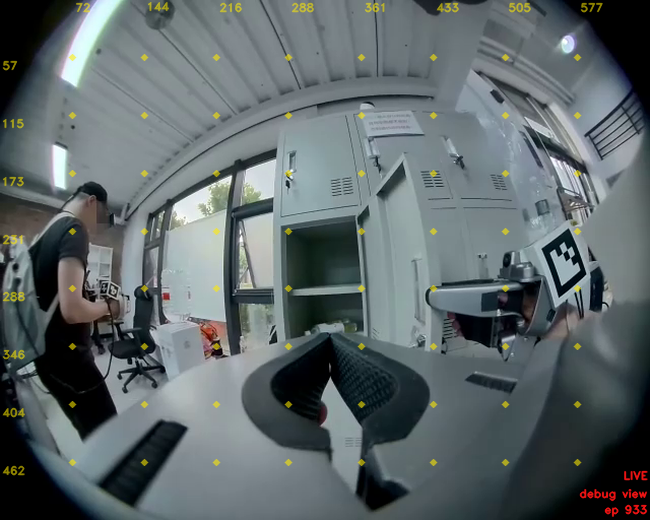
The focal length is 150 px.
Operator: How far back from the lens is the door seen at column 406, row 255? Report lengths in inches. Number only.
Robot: 9.3
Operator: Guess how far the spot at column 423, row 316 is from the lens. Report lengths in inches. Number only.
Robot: 7.4
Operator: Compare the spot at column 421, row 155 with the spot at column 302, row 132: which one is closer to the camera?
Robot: spot at column 421, row 155
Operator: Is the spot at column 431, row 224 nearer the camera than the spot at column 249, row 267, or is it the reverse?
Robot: spot at column 431, row 224
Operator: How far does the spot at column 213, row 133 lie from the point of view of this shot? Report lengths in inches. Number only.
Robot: 44.9
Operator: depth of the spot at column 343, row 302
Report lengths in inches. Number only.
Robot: 31.0
